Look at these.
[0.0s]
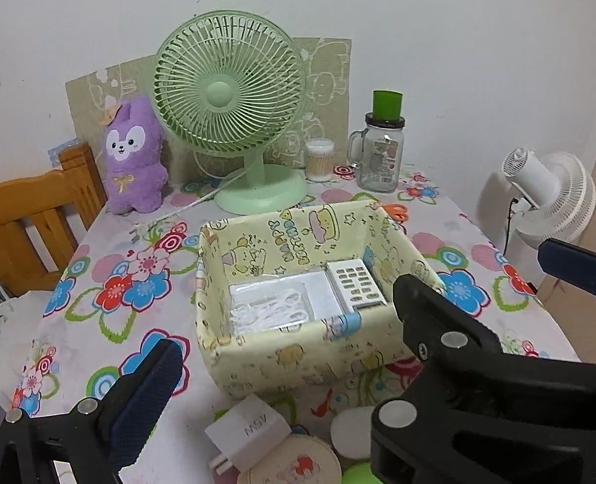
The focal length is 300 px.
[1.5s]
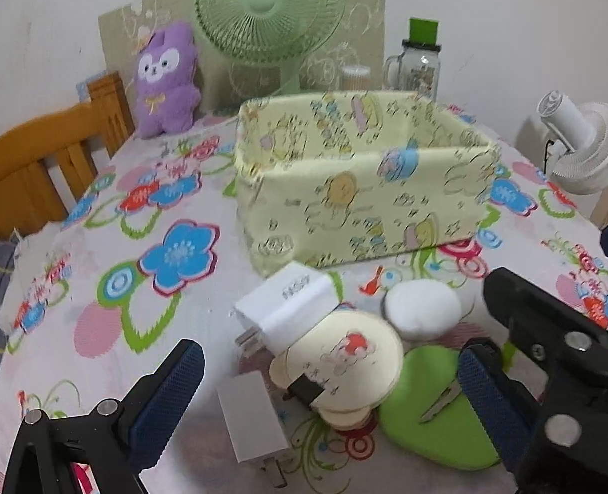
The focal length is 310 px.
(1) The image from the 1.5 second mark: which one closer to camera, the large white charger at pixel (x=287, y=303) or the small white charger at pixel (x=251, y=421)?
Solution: The small white charger
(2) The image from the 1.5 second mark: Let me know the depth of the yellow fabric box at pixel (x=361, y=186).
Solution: Roughly 192 millimetres
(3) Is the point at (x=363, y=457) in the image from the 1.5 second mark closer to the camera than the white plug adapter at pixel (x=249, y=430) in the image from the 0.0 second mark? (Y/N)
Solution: Y
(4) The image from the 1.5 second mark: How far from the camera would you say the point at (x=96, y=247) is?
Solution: Roughly 295 millimetres
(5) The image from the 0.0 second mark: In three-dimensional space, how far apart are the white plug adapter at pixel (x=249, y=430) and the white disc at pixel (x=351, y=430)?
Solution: Roughly 83 millimetres
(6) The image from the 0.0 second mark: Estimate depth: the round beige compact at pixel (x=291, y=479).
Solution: Roughly 180 millimetres
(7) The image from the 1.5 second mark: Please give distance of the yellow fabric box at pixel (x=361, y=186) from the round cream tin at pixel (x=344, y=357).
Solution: Roughly 107 millimetres
